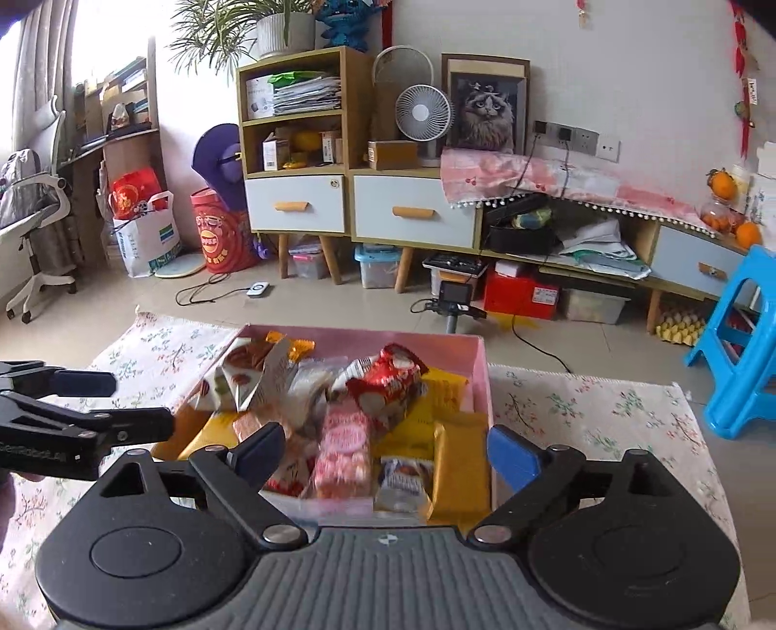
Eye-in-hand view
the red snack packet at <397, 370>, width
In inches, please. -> That'd be about 1.4 in.
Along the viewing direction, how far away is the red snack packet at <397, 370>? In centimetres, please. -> 26.2 cm or so.
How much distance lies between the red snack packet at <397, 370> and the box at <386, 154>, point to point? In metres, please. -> Looks like 0.868 m.
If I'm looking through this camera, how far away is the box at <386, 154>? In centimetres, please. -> Roughly 92.8 cm.
